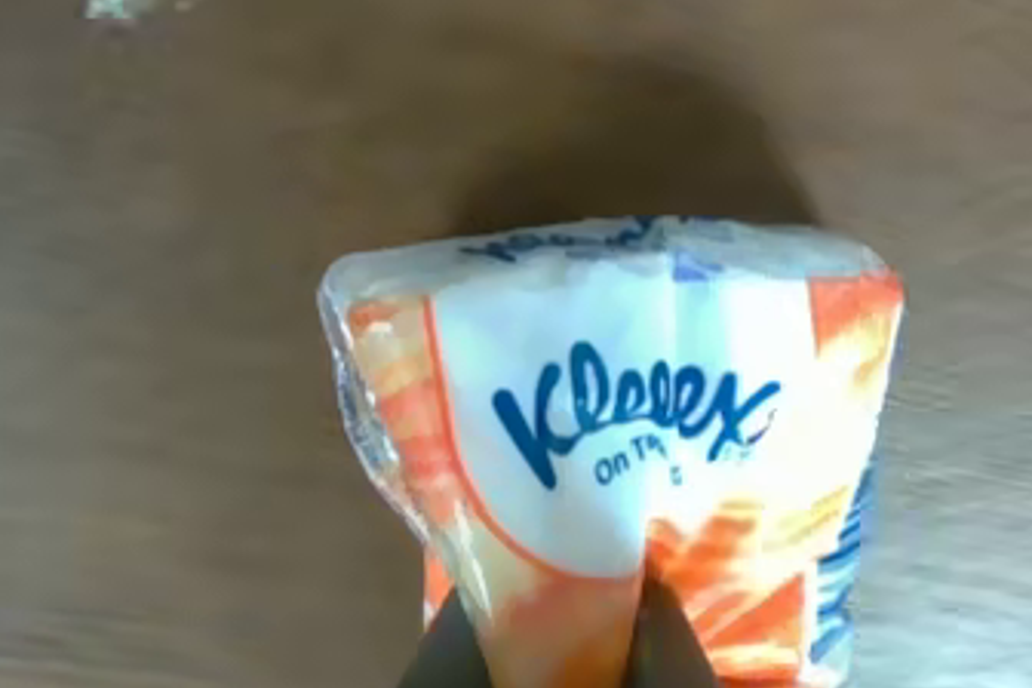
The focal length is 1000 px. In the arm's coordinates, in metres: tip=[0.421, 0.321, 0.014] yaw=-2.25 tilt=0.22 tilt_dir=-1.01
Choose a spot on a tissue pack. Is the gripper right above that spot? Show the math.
Tissue pack: pixel (612, 416)
Where the gripper would land: (554, 638)
Offset right in the picture ≈ 0.004 m
Offset up in the picture ≈ 0.029 m
Picture right, in the arm's axes = (cos(yaw), sin(yaw)) = (cos(-2.25), sin(-2.25)) = (-0.628, -0.778)
Picture up, in the arm's axes = (-sin(yaw), cos(yaw)) = (0.778, -0.628)
Move = offset right × picture right + offset up × picture up = 0.004 × (-0.628, -0.778) + 0.029 × (0.778, -0.628) = (0.020, -0.021) m
New position = tip + move = (0.421, 0.321) + (0.020, -0.021) = (0.441, 0.300) m
Distance to move = √(0.020² + (-0.021)²) = 0.029 m
Lined up (within 0.02 m)? 0.029 ≥ 0.02, so no
